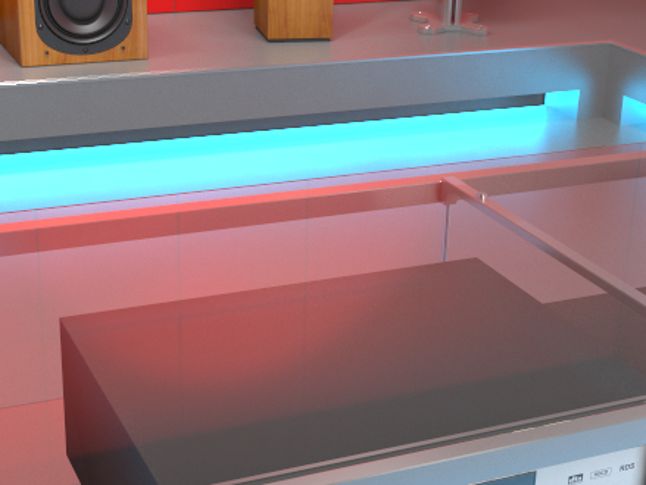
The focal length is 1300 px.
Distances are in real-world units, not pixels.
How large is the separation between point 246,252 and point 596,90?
10.5 ft

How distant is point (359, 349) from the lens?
1017 millimetres

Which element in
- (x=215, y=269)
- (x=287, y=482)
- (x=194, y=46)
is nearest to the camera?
(x=287, y=482)

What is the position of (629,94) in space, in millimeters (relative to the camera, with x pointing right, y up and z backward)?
(969, 468, -4116)

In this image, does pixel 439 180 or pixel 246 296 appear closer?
pixel 246 296

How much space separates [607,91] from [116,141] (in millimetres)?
1584

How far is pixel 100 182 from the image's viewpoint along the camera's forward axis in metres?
3.50

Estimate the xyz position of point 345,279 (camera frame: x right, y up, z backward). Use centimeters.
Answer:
(2, -3, -115)

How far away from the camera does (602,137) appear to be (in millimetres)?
4047

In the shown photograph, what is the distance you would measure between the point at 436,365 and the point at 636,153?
63 centimetres

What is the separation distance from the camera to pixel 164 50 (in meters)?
3.87

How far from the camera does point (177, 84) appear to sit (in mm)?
3632

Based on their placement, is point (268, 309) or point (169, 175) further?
point (169, 175)

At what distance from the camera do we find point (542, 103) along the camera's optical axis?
4.39m

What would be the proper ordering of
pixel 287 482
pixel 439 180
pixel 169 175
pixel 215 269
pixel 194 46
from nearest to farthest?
pixel 287 482 → pixel 215 269 → pixel 439 180 → pixel 169 175 → pixel 194 46

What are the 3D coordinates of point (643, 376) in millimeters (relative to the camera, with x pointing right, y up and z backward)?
(244, -102, -984)

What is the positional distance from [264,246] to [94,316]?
21 centimetres

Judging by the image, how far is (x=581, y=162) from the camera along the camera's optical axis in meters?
1.49

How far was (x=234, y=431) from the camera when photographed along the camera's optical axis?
89 cm

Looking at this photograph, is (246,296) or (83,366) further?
(246,296)

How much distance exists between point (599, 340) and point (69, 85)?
8.77ft

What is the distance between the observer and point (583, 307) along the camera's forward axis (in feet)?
3.62

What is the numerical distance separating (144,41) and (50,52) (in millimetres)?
269
